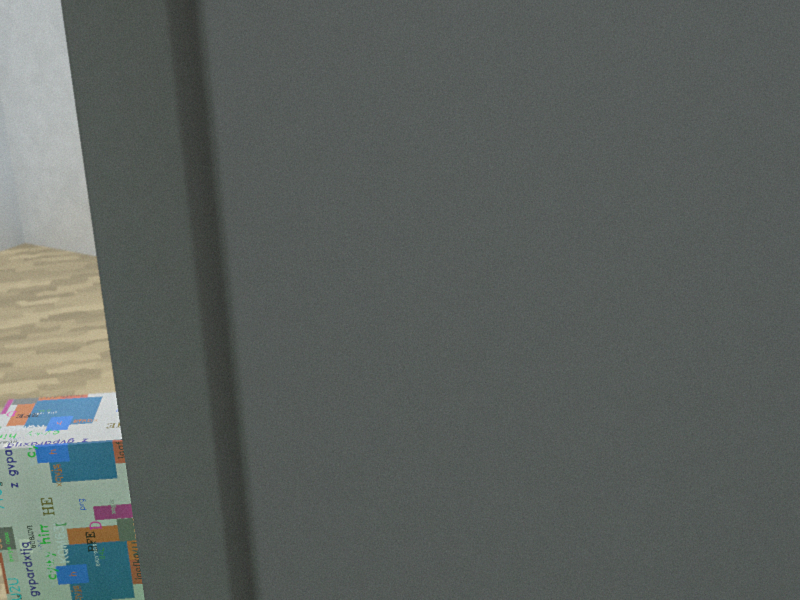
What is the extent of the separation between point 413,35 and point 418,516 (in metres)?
0.066

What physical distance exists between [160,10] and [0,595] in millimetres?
2500

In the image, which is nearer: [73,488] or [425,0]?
[425,0]

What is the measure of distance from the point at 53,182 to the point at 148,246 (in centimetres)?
458.6

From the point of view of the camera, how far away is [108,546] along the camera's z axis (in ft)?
2.154

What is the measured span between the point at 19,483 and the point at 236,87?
55.7 cm

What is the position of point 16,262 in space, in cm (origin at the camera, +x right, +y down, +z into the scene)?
(-151.9, -14.9, 452.9)

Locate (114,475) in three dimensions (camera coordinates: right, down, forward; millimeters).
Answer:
(-160, 98, 641)

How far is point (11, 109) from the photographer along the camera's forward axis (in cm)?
454.9

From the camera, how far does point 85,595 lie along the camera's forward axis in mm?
667

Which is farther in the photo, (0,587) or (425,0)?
(0,587)

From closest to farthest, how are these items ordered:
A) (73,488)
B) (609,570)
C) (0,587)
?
(609,570), (73,488), (0,587)

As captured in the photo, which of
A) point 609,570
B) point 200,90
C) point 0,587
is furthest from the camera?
point 0,587

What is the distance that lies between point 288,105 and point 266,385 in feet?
0.117

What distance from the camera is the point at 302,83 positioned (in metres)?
0.135

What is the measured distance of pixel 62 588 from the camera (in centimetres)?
66.4

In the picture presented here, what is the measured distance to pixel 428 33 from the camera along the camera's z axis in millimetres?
138

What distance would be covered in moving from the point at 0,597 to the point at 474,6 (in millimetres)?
2505

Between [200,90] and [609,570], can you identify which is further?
[609,570]

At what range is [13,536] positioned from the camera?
0.650 m

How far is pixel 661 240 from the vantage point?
0.520 ft

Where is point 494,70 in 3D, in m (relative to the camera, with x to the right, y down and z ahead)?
(0.012, -0.029, 0.142)

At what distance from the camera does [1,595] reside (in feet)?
7.899
